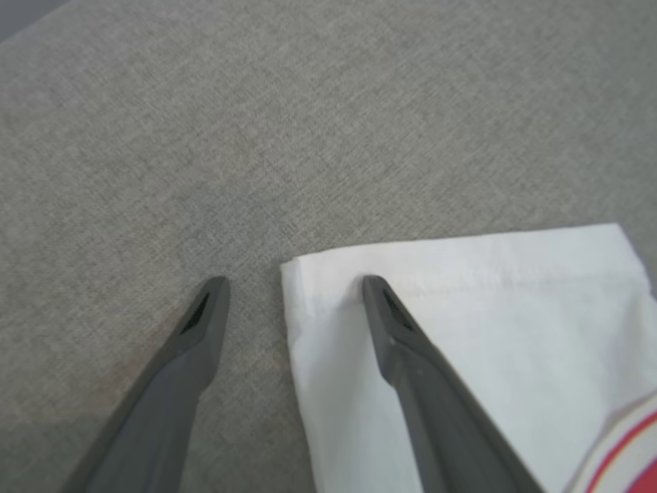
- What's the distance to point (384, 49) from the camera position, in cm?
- 12.0 cm.
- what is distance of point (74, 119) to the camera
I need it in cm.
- 9.4 cm.
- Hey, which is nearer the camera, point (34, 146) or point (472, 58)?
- Point (34, 146).
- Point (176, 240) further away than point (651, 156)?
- No.
